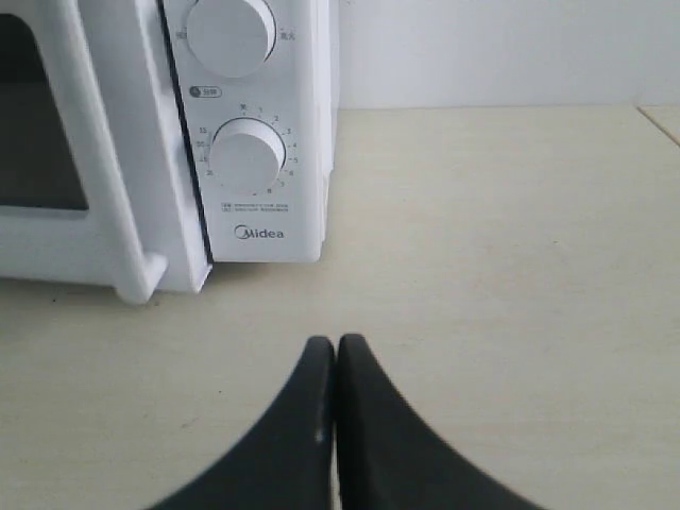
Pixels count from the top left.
the spot at (329, 104) depth from viewpoint (centimetres): 40
the microwave located at (303, 105) distance to camera (centimetres): 31
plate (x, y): not in frame
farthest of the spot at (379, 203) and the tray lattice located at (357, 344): not in frame
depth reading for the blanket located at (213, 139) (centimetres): no blanket visible
the spot at (540, 355) or the spot at (452, 273) farther away: spot at (452, 273)
